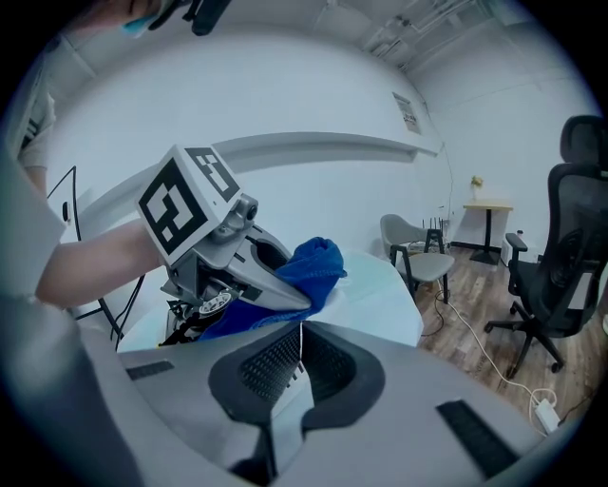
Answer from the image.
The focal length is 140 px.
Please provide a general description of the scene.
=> A gripper is in the foreground, and a second gripper bearing a cube with black and white markers is beside blue fabric on a pale table. A person's arm is visible on the left. The room behind has white walls, a wood-look floor, chairs and a small table.
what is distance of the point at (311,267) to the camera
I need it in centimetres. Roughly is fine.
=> Approximately 14 cm.
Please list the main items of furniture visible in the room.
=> Two chairs and tables.
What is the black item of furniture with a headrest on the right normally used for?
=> Sitting on.
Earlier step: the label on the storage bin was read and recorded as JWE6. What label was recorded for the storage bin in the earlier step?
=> JWE6
